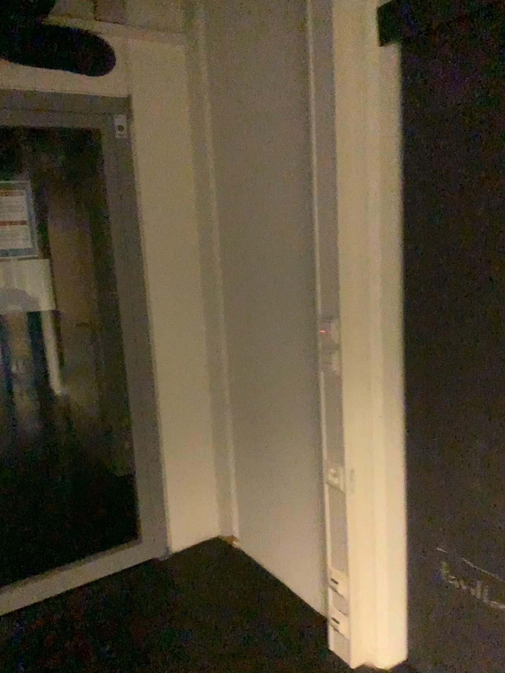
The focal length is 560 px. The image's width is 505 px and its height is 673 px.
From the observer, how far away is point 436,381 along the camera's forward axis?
1.66m

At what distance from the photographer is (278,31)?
1.96m

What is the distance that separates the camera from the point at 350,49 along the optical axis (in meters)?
1.61

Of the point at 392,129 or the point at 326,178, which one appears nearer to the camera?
the point at 392,129

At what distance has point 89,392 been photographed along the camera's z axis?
4.01 meters

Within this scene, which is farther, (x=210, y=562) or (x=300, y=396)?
(x=210, y=562)

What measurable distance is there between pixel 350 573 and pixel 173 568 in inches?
39.8

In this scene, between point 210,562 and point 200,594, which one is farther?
point 210,562

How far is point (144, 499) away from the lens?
2.62 m

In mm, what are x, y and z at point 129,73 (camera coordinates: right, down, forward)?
(-508, -1059, 2326)

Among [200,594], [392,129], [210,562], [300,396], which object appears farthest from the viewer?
[210,562]

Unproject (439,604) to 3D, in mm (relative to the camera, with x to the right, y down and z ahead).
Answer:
(596, 874, 1780)

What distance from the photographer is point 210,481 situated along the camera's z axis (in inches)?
109

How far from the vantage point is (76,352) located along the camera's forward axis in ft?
13.5

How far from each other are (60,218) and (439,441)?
10.4 feet

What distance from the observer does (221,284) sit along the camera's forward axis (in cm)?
253

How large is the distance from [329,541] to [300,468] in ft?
1.14

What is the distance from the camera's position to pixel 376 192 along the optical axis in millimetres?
1653

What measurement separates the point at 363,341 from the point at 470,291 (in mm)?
359

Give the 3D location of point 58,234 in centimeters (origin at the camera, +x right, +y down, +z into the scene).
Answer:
(-138, -68, 400)

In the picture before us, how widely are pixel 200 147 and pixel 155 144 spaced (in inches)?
8.0

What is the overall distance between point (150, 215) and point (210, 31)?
79 centimetres

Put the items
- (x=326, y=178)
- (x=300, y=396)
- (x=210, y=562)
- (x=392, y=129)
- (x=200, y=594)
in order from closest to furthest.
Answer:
(x=392, y=129) < (x=326, y=178) < (x=300, y=396) < (x=200, y=594) < (x=210, y=562)
